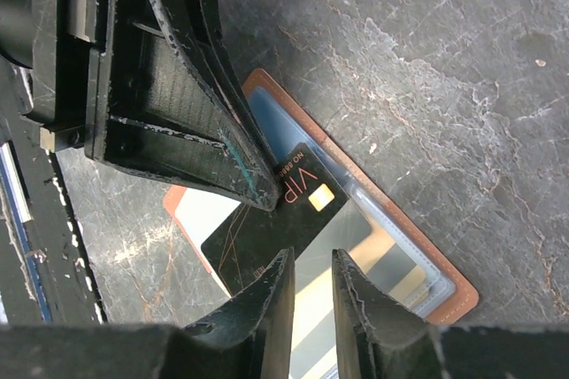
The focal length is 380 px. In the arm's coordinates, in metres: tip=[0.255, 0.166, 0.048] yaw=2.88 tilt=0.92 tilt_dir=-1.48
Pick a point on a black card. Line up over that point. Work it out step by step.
Black card: at (271, 225)
Spot straight below the gripper: (348, 244)
Error right in the image ~ -0.039 m
Error up in the image ~ 0.009 m
Image right, in the arm's axes = (cos(yaw), sin(yaw)) = (cos(2.88), sin(2.88)) = (-0.966, 0.259)
Image up, in the arm's axes = (-sin(yaw), cos(yaw)) = (-0.259, -0.966)
Move = error right * image right + error up * image up = -0.039 * (-0.966, 0.259) + 0.009 * (-0.259, -0.966) = (0.035, -0.019) m
New position = tip + move = (0.255, 0.166) + (0.035, -0.019) = (0.290, 0.147) m
Distance to move = sqrt(0.035**2 + (-0.019)**2) = 0.040 m
Already lined up (within 0.02 m)? 0.040 >= 0.02, so no
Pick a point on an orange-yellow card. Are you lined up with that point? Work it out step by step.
Orange-yellow card: at (388, 254)
Spot straight below the gripper: (348, 244)
Error right in the image ~ 0.019 m
Error up in the image ~ -0.003 m
Image right, in the arm's axes = (cos(yaw), sin(yaw)) = (cos(2.88), sin(2.88)) = (-0.966, 0.259)
Image up, in the arm's axes = (-sin(yaw), cos(yaw)) = (-0.259, -0.966)
Move = error right * image right + error up * image up = 0.019 * (-0.966, 0.259) + (-0.003) * (-0.259, -0.966) = (-0.018, 0.008) m
New position = tip + move = (0.255, 0.166) + (-0.018, 0.008) = (0.237, 0.174) m
Distance to move = sqrt((-0.018)**2 + 0.008**2) = 0.01970 m
Lined up (within 0.02 m)? 0.01970 < 0.02, so yes
